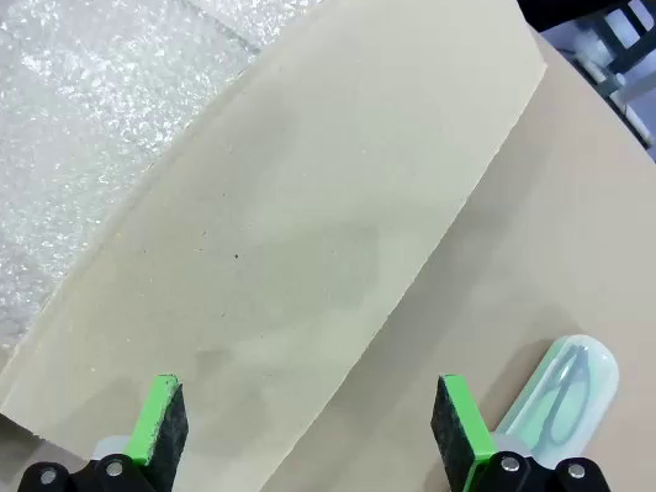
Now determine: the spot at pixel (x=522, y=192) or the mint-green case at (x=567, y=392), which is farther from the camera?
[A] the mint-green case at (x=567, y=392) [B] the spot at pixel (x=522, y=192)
[B]
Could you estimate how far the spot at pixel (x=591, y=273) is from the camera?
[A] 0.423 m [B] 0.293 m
[B]
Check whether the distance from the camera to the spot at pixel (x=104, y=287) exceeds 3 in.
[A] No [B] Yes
[B]
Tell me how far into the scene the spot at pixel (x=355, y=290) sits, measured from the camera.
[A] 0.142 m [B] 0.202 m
[B]
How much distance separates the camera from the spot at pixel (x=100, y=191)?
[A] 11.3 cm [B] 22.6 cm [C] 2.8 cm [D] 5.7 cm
[B]
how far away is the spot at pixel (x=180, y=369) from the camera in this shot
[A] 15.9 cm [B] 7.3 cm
[A]
